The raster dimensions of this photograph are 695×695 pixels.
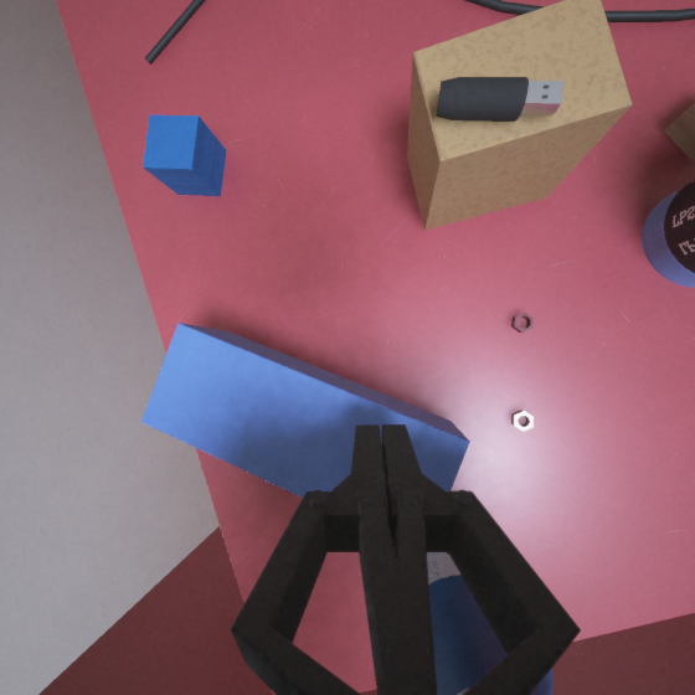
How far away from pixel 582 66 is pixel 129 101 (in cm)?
27.1

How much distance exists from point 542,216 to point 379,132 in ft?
0.36

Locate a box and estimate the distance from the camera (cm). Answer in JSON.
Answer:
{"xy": [529, 145], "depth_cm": 13.0}

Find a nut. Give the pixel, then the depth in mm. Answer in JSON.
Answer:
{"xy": [528, 319], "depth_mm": 183}

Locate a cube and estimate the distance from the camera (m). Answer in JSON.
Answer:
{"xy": [184, 155], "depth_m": 0.186}

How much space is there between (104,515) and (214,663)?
86.0 centimetres

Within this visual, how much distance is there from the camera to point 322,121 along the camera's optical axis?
208 millimetres

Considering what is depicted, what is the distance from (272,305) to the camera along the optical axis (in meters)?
0.21

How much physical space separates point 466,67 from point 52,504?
1.831 ft

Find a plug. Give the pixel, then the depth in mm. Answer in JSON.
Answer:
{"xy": [498, 98], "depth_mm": 114}

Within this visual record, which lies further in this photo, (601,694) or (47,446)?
(601,694)

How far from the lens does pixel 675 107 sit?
179 millimetres

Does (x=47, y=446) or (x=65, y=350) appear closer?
(x=47, y=446)

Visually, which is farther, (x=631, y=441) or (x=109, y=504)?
(x=109, y=504)

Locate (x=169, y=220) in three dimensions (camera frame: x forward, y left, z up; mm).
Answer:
(221, 120, 86)

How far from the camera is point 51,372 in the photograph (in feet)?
1.45

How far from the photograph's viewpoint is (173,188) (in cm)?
21.2

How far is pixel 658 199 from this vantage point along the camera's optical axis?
0.18m

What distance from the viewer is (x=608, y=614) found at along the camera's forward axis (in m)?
0.17

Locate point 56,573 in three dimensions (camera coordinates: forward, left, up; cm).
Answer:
(36.8, 32.6, -25.4)

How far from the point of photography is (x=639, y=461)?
174 millimetres

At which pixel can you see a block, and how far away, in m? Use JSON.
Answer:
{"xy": [283, 413], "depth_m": 0.152}
